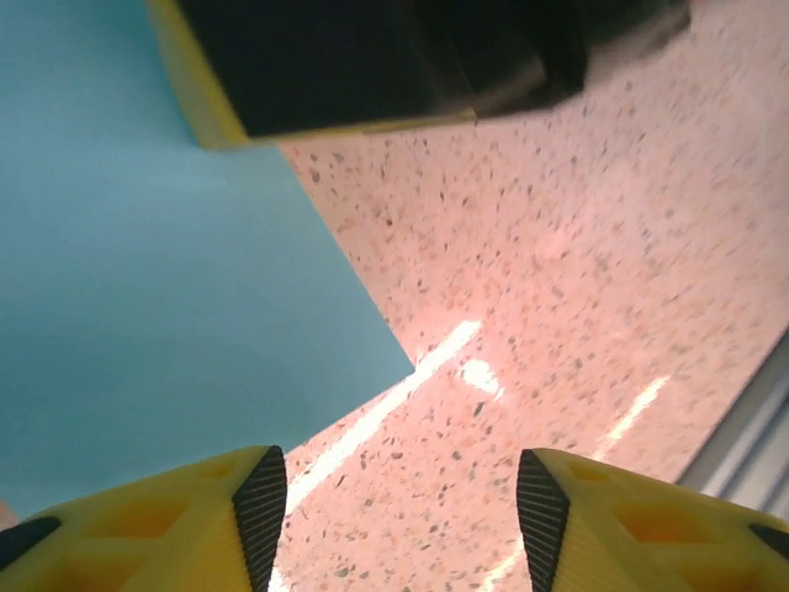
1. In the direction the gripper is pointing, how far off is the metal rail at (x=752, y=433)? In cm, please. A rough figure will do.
11 cm
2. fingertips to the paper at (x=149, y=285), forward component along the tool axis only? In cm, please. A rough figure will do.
4 cm
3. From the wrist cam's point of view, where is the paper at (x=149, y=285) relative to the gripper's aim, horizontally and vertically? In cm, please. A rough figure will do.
6 cm left and 2 cm up
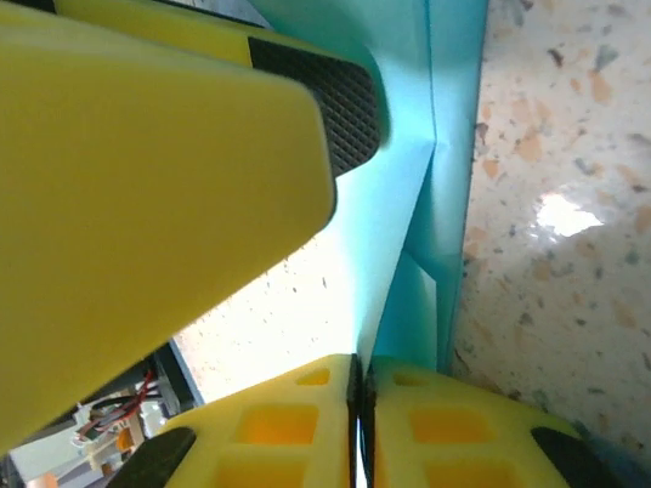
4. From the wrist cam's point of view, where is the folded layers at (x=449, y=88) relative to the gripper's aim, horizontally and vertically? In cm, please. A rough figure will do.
1 cm right and 6 cm up
